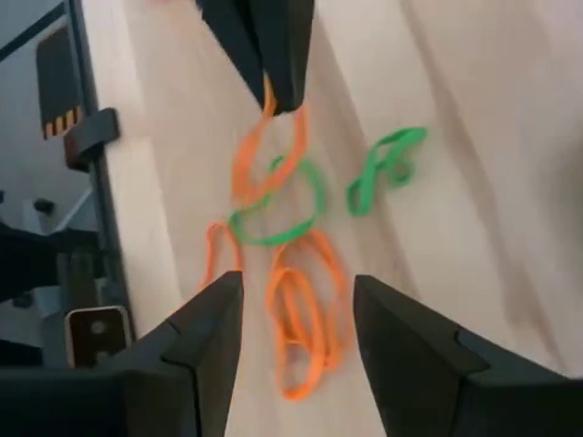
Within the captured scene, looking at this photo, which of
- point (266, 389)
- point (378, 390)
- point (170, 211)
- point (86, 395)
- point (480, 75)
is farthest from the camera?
point (170, 211)

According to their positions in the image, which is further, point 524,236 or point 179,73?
point 179,73

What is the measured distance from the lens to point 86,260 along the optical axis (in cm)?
26.0

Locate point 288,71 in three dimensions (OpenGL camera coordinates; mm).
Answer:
(-1, 43, -114)

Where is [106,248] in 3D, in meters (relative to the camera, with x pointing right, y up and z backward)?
(-0.136, -0.022, -0.280)

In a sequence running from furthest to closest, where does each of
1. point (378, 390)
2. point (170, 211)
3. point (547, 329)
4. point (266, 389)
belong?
1. point (170, 211)
2. point (266, 389)
3. point (547, 329)
4. point (378, 390)

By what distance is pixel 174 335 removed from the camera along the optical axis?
6.7 centimetres

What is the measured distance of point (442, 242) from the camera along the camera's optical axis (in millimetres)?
198

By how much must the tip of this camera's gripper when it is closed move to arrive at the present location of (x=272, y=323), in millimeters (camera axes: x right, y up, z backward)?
(-14, -41, -115)

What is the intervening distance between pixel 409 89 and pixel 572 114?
73 mm

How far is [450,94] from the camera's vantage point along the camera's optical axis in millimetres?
206

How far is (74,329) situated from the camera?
222 millimetres

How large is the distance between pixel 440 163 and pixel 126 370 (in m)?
0.20

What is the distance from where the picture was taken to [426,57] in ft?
0.70

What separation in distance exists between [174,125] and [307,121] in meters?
0.10

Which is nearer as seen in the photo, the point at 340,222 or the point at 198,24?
the point at 340,222

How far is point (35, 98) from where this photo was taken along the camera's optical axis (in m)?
1.65

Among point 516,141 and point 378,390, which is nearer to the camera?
point 378,390

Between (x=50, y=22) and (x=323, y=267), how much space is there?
2060mm

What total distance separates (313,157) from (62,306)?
7.07 inches

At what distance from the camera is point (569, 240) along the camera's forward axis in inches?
7.08

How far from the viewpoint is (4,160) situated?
1.68 meters

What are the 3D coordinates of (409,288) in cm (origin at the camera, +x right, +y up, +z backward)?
(5.9, -3.5, -20.1)

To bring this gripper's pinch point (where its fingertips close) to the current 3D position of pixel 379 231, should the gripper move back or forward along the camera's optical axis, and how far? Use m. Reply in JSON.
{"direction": "forward", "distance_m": 0.101}

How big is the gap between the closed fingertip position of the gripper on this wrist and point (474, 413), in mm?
57

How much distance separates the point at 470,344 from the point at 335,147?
0.17m

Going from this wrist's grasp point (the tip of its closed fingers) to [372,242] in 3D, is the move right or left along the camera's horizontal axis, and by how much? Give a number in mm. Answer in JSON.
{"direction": "right", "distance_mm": 39}
